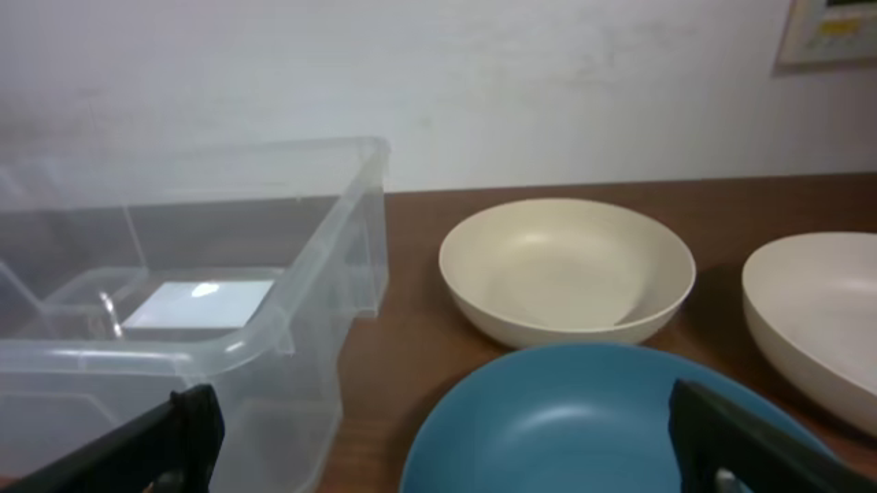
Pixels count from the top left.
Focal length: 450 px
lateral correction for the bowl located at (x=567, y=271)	right
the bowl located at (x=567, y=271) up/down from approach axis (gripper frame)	5.0 in down
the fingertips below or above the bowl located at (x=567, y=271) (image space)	below
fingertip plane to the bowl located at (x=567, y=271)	11.8 in
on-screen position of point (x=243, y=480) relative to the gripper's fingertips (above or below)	below
